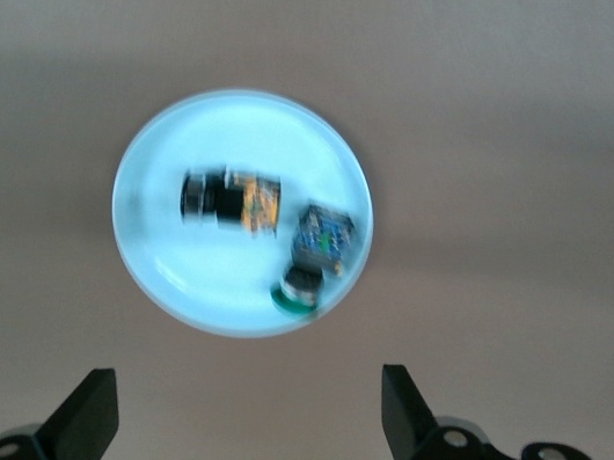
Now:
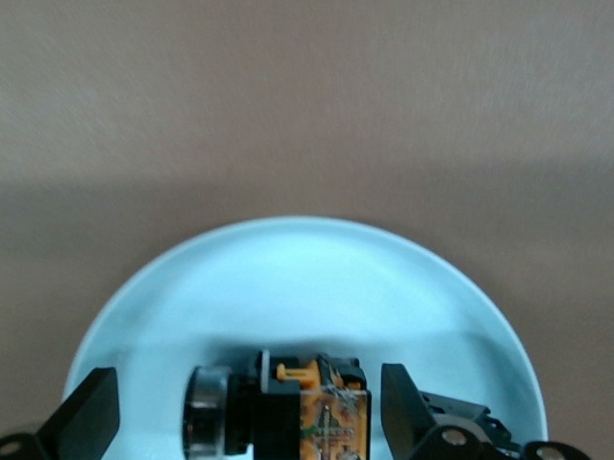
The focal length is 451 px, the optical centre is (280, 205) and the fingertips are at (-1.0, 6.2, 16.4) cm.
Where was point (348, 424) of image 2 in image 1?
[267, 207]
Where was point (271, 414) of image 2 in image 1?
[228, 198]
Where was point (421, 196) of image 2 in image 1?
[327, 90]
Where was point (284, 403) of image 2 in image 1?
[235, 195]
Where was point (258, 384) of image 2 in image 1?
[223, 184]
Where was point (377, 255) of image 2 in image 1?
[297, 121]
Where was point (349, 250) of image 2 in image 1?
[282, 116]
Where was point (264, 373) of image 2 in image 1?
[226, 178]
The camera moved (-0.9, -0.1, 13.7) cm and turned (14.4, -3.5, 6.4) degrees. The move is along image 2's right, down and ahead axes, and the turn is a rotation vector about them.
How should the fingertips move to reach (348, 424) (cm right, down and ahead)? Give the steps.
Match in image 1: (267, 207)
Lens distortion: small
Without the rotation = (267, 207) rotated by (-14.4, 3.5, -6.4) degrees = (301, 323)
Parallax in y = 323 − 424 = -101 px
Pixels from centre = 323 − 205 = 118 px
Depth = (focal length × move down − pixels from centre × move ahead) / parallax = (451 × (-0.1) − 118 × 13.7) / (-101) = (-45.1 − 1616.6) / (-101) = -1661.7 / (-101) = 16.5 cm
Right of the camera = (x − centre x) × depth / focal length = (348 − 280) × 16.5 / 451 = 2.5 cm
Down from the camera = (y − centre y) × depth / focal length = (424 − 205) × 16.5 / 451 = 8.0 cm
From the fingertips = (right, down, depth) − fingertips = (2.5, 8.0, 16.5) − (-1.0, 6.2, 16.4) = (3.5, 1.8, 0.1) cm
Between the fingers? no
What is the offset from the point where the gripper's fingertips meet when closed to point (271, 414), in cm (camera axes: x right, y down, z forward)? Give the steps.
Match in image 1: (228, 198)
Lens distortion: small
Without the rotation = (228, 198) rotated by (-14.4, 3.5, -6.4) degrees = (261, 317)
Parallax in y = 317 − 414 = -97 px
Pixels from centre = 317 − 205 = 112 px
Depth = (focal length × move down − pixels from centre × move ahead) / parallax = (451 × (-0.1) − 112 × 13.7) / (-97) = (-45.1 − 1534.4) / (-97) = -1579.5 / (-97) = 16.3 cm
Right of the camera = (x − centre x) × depth / focal length = (271 − 280) × 16.3 / 451 = -0.3 cm
Down from the camera = (y − centre y) × depth / focal length = (414 − 205) × 16.3 / 451 = 7.6 cm
From the fingertips = (right, down, depth) − fingertips = (-0.3, 7.6, 16.3) − (-1.0, 6.2, 16.4) = (0.7, 1.4, -0.1) cm
Between the fingers? maybe
